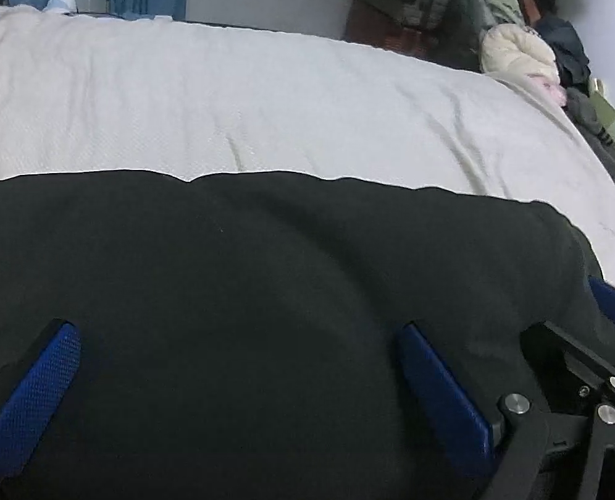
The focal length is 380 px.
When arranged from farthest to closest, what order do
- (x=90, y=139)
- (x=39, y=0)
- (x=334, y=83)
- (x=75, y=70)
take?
1. (x=39, y=0)
2. (x=334, y=83)
3. (x=75, y=70)
4. (x=90, y=139)

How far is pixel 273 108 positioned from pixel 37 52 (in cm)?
43.2

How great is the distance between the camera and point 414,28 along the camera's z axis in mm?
1601

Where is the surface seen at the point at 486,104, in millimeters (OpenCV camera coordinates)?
(419, -309, 751)

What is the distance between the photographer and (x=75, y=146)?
365mm

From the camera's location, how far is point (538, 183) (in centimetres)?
59.1

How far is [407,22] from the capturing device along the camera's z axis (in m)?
1.567

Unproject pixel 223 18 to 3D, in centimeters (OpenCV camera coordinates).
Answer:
(-44.8, -134.9, 190.1)

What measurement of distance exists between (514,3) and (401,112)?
1631mm

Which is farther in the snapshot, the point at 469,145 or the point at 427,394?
the point at 469,145

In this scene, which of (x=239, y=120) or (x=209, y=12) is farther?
(x=209, y=12)

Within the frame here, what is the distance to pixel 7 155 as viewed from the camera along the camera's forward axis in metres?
0.324

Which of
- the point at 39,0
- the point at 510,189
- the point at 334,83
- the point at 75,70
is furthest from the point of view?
the point at 39,0

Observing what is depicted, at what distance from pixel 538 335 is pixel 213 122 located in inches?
17.20

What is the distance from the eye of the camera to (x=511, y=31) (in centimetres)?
146.8

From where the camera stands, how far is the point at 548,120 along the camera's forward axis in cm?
83.4

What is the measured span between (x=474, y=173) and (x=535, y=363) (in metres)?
0.455

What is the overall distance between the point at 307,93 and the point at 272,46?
7.22 inches

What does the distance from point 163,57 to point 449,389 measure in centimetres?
63.2

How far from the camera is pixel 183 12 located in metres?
1.723

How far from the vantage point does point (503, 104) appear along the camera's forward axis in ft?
2.623

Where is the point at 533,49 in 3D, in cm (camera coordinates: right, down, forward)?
(115.4, -90.5, 142.5)

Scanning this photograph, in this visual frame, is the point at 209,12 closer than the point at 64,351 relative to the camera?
No
